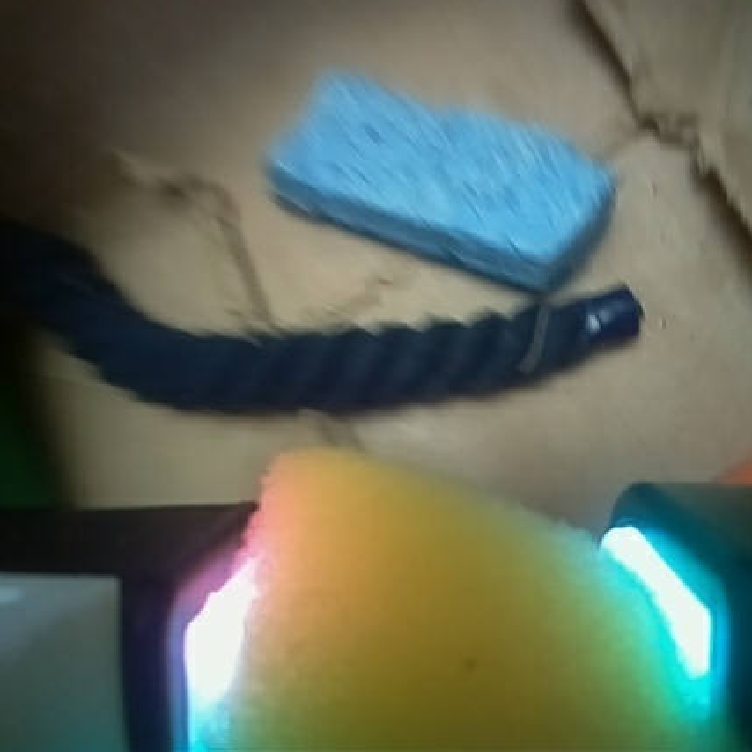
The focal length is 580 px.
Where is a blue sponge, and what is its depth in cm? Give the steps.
Location: (478, 192)
Opposite edges: (292, 130), (601, 230)
Span in the image = √((601 − 292)² + (230 − 130)²) = 325 px
Physical span ≈ 7.0 cm
Distance from the camera = focal length × physical span ÷ span in the image = 580 × 7.0 ÷ 325 = 12.5 cm
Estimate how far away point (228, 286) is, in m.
0.142
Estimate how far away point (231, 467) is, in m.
0.137
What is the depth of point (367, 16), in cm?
14.2
